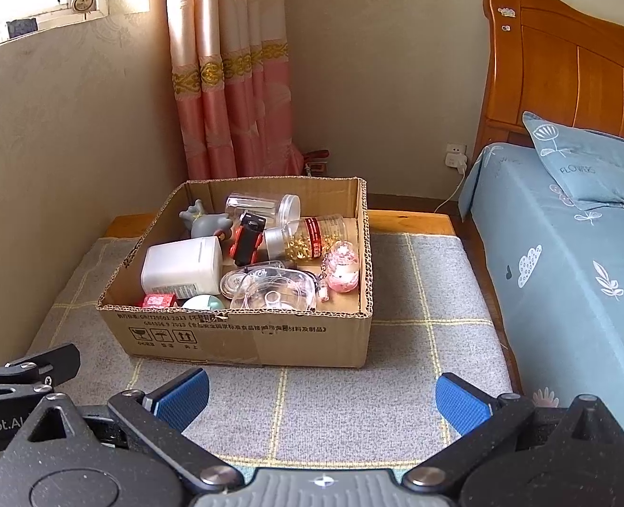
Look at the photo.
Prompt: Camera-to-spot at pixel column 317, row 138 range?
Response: 133.9cm.

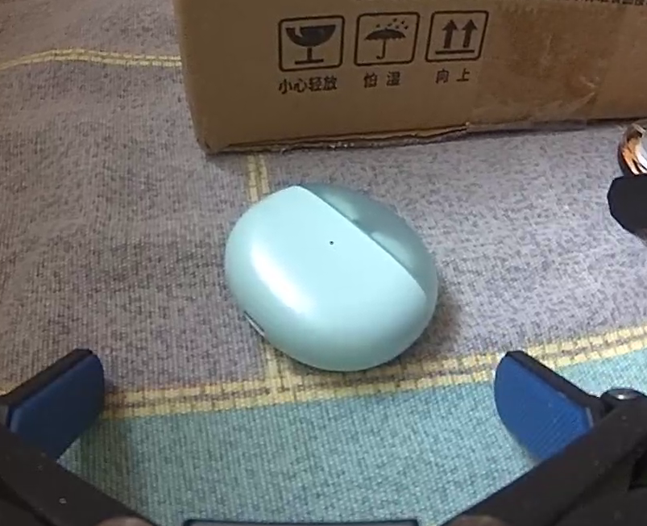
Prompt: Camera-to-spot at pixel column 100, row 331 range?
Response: 14.9cm.

